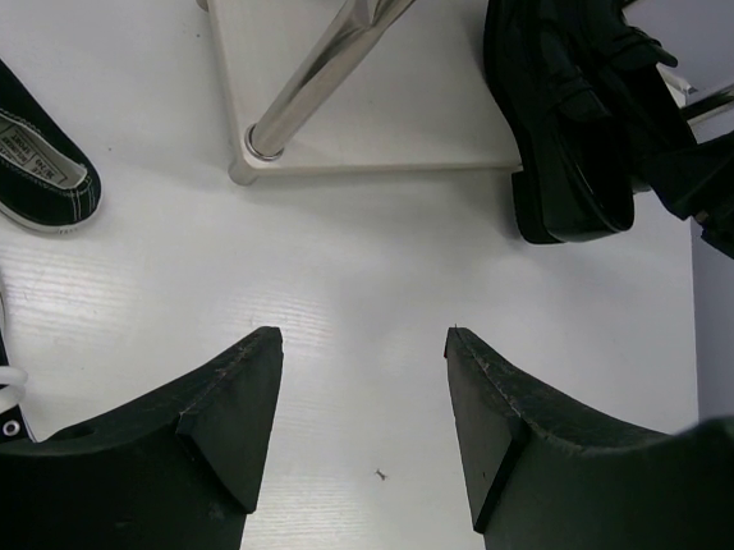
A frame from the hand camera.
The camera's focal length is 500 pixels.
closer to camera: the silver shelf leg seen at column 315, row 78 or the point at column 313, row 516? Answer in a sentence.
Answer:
The nearer to the camera, of the silver shelf leg seen at column 315, row 78 and the point at column 313, row 516, is the silver shelf leg seen at column 315, row 78.
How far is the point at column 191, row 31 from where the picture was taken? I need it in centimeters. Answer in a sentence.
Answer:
The distance from the camera to the point at column 191, row 31 is 43.3 centimeters.
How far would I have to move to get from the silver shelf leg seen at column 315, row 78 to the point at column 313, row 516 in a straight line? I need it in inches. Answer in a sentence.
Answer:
The silver shelf leg seen at column 315, row 78 and the point at column 313, row 516 are 13.4 inches apart.
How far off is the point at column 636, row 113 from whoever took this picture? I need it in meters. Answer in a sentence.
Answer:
The point at column 636, row 113 appears at a camera distance of 0.492 meters.
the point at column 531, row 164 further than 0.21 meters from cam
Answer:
yes
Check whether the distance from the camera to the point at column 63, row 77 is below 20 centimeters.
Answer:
no
